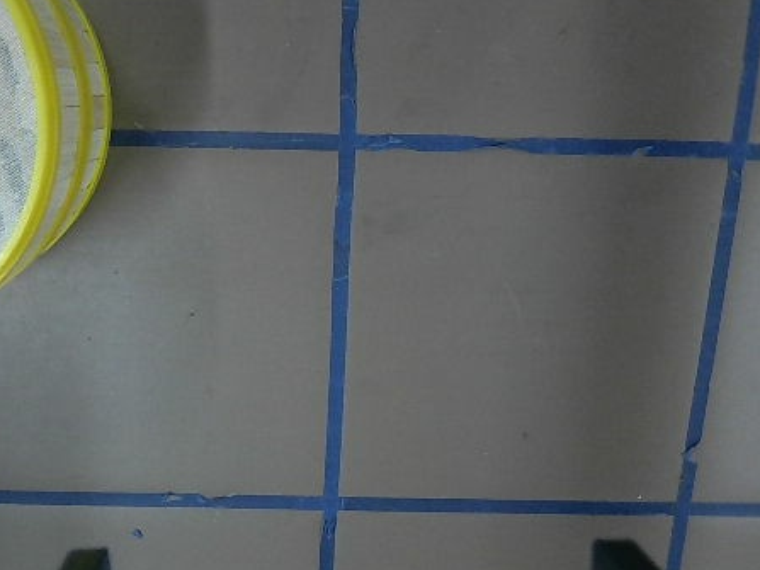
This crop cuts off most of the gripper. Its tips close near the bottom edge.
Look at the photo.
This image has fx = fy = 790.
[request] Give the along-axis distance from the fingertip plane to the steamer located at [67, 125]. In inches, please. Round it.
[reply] 9
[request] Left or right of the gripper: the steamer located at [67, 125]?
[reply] left
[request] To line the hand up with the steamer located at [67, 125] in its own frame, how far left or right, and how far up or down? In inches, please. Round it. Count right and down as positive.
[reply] -5, -4
